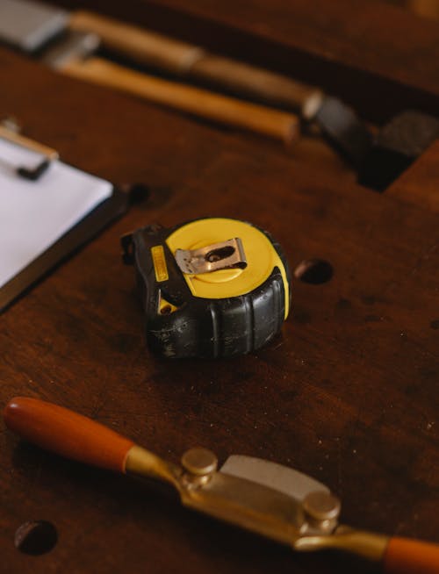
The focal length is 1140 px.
What gripper opening do I need for the small hole in wood seen at 35,537? Tell me briefly.
=> For the small hole in wood seen at 35,537, the width is 1.8 centimeters.
How far off is the small hole in wood seen at 35,537 from whoever took this picture? Tell me briefly.
=> The small hole in wood seen at 35,537 is at a depth of 47.9 centimeters.
How long does the yellow tape measure casing measure from end to end? Tell me briefly.
=> A ruler laid along the yellow tape measure casing would read about 5.9 centimeters.
